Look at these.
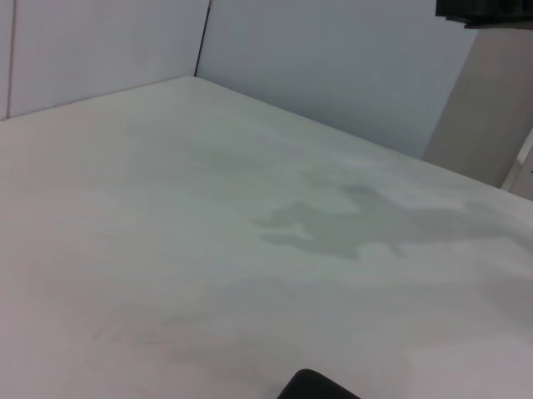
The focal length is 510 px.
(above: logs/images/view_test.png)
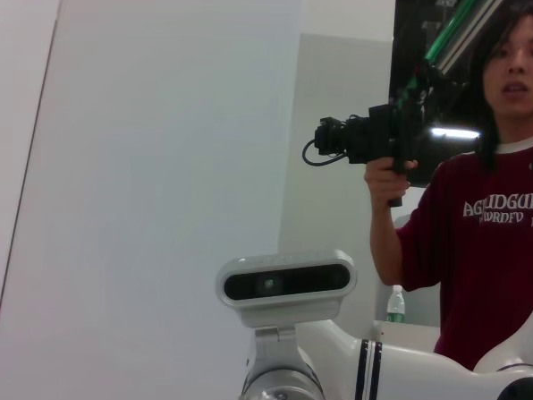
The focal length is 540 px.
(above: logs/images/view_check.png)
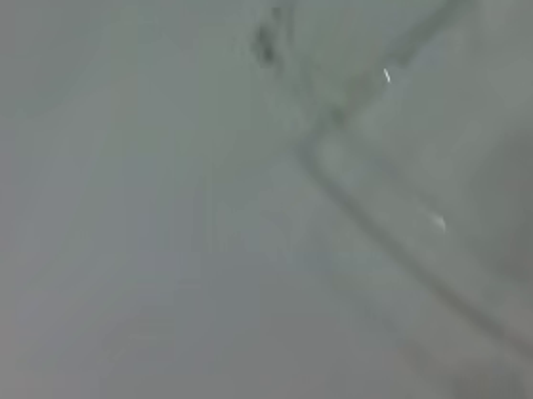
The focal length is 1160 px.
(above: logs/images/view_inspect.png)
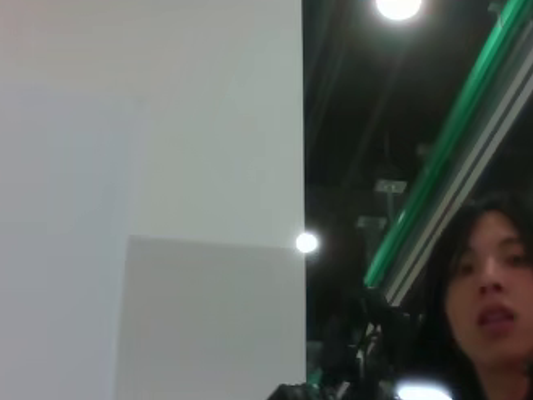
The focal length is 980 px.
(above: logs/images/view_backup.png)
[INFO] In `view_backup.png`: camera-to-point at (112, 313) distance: 89.2 centimetres.
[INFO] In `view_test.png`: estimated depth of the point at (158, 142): 58.7 centimetres.
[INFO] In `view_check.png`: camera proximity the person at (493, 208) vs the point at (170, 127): The point at (170, 127).
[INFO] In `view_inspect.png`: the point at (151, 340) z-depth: 41.2 centimetres.
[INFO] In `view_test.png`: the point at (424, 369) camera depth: 37.6 centimetres.
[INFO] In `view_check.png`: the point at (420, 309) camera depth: 211.6 centimetres.
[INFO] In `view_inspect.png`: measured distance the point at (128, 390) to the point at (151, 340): 1.8 centimetres.
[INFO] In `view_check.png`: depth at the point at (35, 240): 78.3 centimetres.
